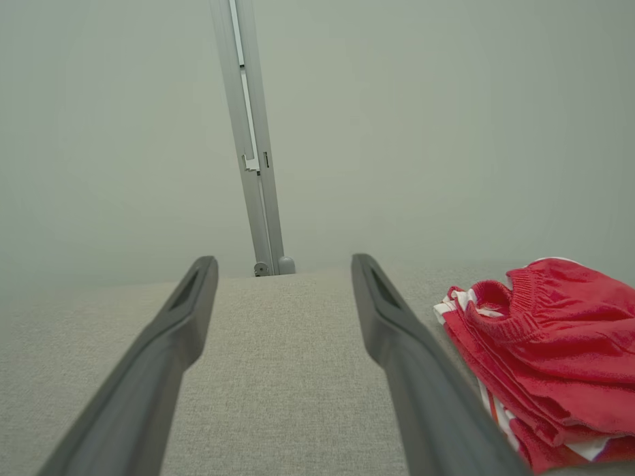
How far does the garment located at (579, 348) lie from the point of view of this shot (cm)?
24.4 centimetres
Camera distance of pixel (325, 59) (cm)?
66.8 centimetres
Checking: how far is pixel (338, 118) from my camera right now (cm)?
71.1 centimetres
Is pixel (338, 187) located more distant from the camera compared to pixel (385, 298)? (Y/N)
Y
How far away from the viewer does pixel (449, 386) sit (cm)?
6.8 centimetres
